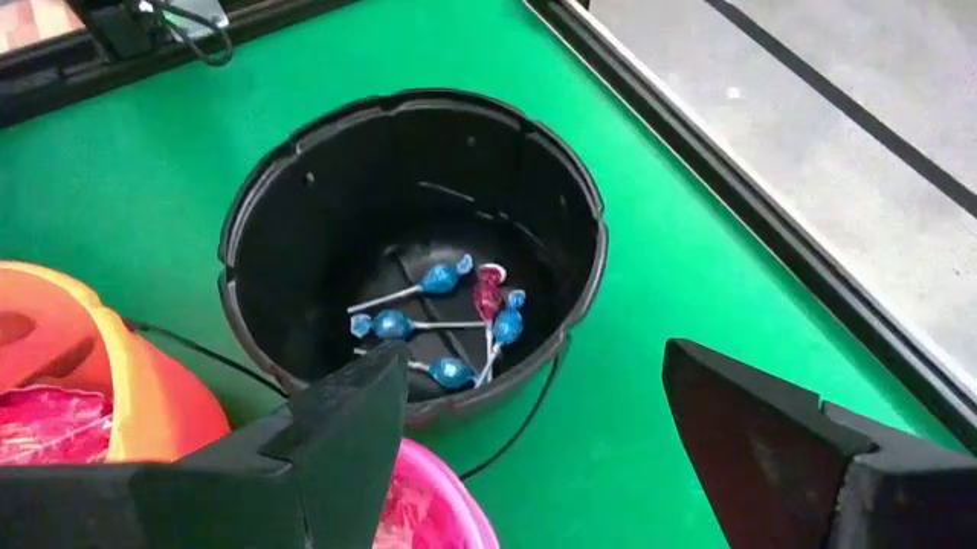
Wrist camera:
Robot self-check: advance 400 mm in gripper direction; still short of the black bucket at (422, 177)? No
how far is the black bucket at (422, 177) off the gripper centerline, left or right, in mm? That's 59 mm left.
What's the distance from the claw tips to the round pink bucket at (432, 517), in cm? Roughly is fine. 15 cm in a straight line.
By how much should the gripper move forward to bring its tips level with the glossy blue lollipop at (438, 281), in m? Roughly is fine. Roughly 0.23 m.
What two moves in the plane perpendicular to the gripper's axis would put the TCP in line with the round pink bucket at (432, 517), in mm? The in-plane displacement from the gripper axis to the round pink bucket at (432, 517) amounts to 40 mm left and 126 mm down.
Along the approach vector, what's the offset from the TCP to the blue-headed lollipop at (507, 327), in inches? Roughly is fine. 8 in forward.
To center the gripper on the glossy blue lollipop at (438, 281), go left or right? left
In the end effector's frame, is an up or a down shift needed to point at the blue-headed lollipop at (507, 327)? In the gripper frame, pointing straight at the blue-headed lollipop at (507, 327) requires the gripper to move down.
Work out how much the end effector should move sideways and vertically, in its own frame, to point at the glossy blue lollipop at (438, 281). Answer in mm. The gripper should go 52 mm left and 71 mm down.
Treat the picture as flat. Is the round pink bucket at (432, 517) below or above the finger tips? In the picture, the round pink bucket at (432, 517) is below the finger tips.
